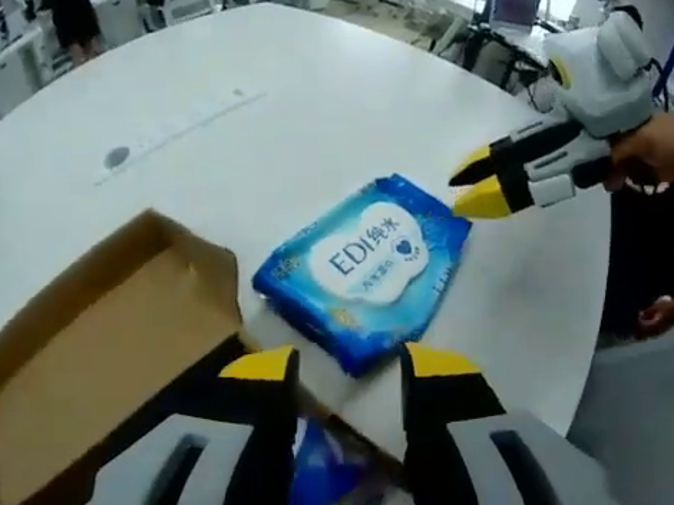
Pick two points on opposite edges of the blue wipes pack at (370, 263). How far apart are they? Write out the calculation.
Real size ≈ 12.0 cm
Endpoints: (323, 216), (429, 322)
Size in pixels = sqrt((429 - 323)^2 + (322 - 216)^2) = 150 px
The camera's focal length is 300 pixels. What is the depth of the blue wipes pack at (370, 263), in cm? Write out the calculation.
Depth = focal length * real size / size in pixels = 300 * 12.0 / 150 = 24.0 cm
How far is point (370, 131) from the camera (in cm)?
40.4
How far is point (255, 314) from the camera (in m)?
0.228
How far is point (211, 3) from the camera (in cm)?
196.4
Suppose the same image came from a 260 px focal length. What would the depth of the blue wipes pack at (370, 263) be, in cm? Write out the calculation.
Depth = focal length * real size / size in pixels = 260 * 12.0 / 150 = 20.8 cm
